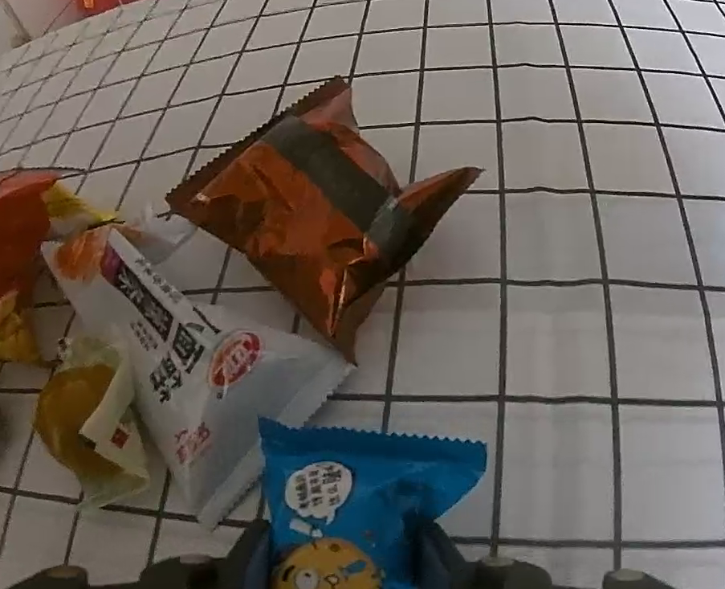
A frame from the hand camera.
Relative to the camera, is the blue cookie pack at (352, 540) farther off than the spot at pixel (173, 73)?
No.
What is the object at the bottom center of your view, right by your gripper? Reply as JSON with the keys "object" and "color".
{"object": "snack packet", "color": "blue"}
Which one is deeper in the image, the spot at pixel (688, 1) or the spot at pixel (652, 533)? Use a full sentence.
Between the spot at pixel (688, 1) and the spot at pixel (652, 533), the one that lies farther from the camera is the spot at pixel (688, 1).
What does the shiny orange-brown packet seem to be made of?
It seems to be made of thin, shiny foil-like plastic film.
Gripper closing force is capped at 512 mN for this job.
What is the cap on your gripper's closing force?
512 mN
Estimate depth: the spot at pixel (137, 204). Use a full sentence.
The distance from the camera to the spot at pixel (137, 204) is 11.5 inches.
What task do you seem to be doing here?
Picking up packaged snacks
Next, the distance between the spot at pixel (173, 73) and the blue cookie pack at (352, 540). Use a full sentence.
The Euclidean distance from the spot at pixel (173, 73) to the blue cookie pack at (352, 540) measures 13.4 inches.
